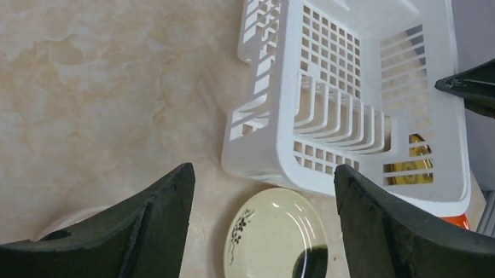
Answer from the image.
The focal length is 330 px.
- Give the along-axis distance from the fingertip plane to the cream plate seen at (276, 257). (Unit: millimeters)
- Something like 57 millimeters.
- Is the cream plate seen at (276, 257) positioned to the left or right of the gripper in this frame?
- Easy: right.
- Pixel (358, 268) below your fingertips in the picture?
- Yes.
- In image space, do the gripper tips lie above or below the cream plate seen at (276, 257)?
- In the 2D image, the gripper tips are above the cream plate seen at (276, 257).
